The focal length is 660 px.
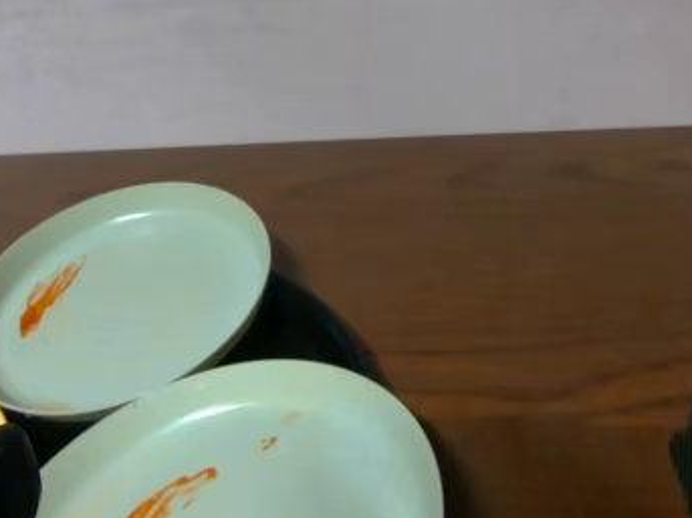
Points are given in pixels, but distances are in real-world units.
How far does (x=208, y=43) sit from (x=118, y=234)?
0.733ft

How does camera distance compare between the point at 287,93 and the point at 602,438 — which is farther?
the point at 287,93

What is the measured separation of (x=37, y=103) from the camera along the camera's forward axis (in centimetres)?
61.7

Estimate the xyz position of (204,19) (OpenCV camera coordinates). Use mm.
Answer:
(-122, -208, 555)

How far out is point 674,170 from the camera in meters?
0.501

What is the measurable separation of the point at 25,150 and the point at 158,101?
0.515 ft

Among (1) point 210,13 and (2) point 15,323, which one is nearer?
(2) point 15,323

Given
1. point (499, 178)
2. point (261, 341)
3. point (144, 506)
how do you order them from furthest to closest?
point (499, 178)
point (261, 341)
point (144, 506)

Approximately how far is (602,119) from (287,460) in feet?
1.436

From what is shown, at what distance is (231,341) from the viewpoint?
328mm

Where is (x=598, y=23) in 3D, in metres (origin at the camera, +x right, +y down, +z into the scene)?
(0.208, -0.195, 0.530)

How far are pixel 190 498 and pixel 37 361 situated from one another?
141 millimetres

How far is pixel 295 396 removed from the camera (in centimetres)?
30.6

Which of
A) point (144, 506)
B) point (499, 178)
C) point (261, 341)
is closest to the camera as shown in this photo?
point (144, 506)

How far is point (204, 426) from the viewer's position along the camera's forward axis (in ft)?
1.000

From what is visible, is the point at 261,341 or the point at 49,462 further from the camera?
the point at 261,341

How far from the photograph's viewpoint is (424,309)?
0.389m

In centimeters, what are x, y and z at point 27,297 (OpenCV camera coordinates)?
(-19.4, 2.3, 39.7)

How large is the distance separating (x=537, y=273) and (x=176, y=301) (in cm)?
22.0

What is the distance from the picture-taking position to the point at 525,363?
13.58 inches

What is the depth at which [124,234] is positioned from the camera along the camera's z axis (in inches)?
16.98

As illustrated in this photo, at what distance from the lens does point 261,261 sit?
0.369 meters

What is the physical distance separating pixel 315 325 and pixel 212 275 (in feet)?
0.229
